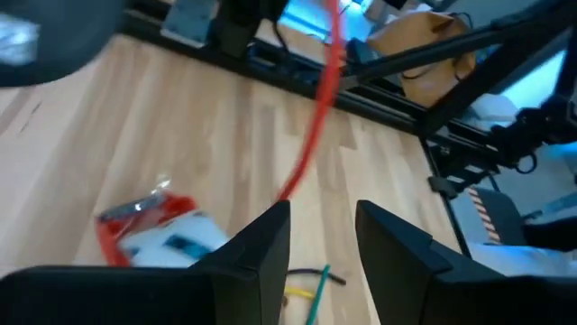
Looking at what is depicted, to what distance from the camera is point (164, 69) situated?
13.71 inches

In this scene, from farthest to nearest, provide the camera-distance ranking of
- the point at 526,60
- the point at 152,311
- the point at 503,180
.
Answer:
the point at 503,180 > the point at 526,60 > the point at 152,311

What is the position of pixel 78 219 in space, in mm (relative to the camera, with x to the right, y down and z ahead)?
(-165, 42, 225)

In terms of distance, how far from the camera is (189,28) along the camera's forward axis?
1.220 feet

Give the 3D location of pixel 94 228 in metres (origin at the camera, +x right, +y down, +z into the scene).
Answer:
(-0.154, 0.049, 0.226)

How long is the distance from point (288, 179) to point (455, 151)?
0.404m

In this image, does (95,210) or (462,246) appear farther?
(462,246)

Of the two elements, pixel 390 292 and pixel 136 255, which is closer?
pixel 390 292

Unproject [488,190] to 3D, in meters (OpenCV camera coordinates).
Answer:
(1.366, 0.177, 2.006)

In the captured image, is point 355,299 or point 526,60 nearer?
point 355,299

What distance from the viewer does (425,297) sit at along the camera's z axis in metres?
0.059

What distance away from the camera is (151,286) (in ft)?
0.114

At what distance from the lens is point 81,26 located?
3.08 inches

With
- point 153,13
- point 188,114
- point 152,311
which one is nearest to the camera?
point 152,311

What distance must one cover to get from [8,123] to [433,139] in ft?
1.905

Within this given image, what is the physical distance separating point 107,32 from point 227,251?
0.236 ft

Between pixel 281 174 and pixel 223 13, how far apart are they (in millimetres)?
206

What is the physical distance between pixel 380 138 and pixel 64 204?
41.4cm

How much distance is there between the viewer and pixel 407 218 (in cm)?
39.7

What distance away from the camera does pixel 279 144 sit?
36.5cm

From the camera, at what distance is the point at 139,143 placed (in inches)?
11.13

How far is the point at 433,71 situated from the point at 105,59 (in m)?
1.088

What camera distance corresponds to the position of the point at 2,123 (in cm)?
23.8
